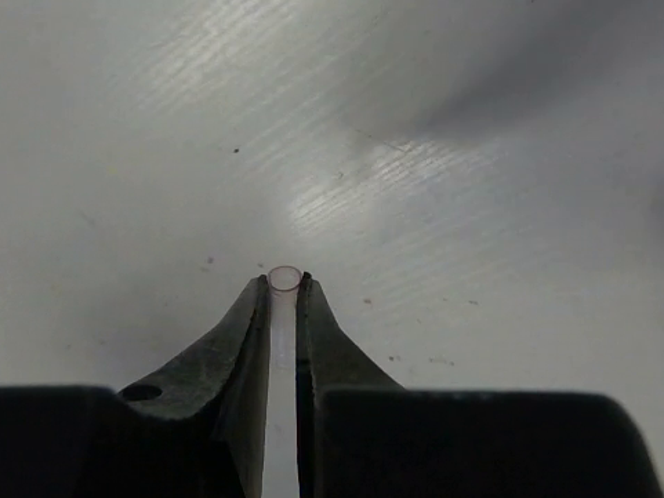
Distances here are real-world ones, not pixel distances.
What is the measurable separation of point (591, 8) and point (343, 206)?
3.76 inches

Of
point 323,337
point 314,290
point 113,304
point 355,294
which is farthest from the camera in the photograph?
point 113,304

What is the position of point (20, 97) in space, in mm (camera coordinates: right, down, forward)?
(-121, -59, 201)

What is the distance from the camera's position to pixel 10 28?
0.18 meters

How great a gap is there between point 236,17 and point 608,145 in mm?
117

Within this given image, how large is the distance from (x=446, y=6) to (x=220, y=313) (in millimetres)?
159

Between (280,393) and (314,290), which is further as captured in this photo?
(314,290)

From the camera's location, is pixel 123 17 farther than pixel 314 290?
Yes

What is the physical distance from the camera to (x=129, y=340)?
27.3 cm

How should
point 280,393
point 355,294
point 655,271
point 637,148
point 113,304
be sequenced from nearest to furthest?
point 280,393, point 637,148, point 655,271, point 355,294, point 113,304

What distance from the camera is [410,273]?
20.4cm

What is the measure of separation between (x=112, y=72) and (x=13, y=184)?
85 millimetres

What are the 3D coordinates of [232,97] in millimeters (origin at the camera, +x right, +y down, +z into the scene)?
(-34, -51, 180)

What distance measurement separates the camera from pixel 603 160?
0.531 feet

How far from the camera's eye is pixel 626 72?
14.6 centimetres

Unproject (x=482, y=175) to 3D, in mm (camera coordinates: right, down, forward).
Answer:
(48, -23, 174)

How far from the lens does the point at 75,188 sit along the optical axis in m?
0.22

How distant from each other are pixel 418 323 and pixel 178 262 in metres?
0.10

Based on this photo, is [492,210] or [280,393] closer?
[280,393]

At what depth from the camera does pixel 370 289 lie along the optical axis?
0.21 metres

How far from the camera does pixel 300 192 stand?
195 millimetres

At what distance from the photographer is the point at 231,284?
0.23 m

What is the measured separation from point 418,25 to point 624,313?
4.75 inches
